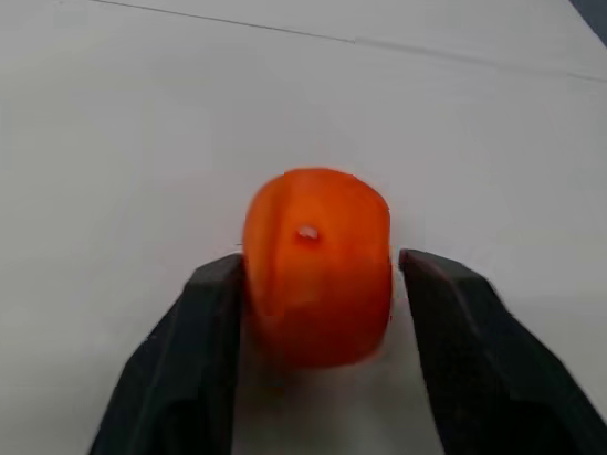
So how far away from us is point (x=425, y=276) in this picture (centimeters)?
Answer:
Approx. 8.7 cm.
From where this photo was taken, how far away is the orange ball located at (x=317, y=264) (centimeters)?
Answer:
Approx. 8.7 cm.
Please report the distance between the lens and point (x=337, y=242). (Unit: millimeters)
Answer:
Approx. 90 mm.
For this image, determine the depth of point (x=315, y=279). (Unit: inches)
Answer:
Approx. 3.4 in.
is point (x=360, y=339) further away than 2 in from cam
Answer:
Yes.
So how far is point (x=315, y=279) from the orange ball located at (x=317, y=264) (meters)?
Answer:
Approx. 0.003 m.
